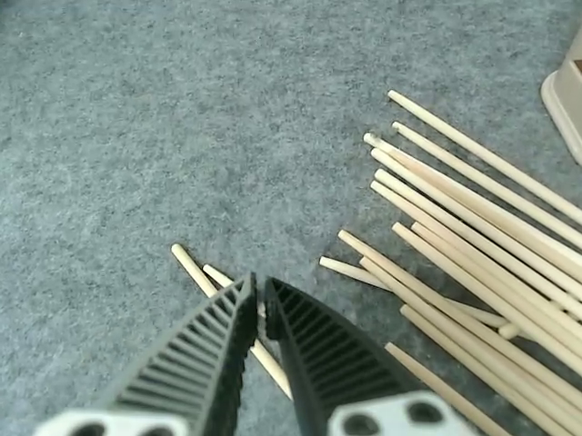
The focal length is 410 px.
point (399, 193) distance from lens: 0.21 metres
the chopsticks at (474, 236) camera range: 0.19 metres
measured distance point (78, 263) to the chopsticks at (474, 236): 0.21 metres
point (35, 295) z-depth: 0.23 metres
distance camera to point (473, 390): 0.17 metres
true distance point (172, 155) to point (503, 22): 0.22 metres
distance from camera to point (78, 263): 0.23 metres
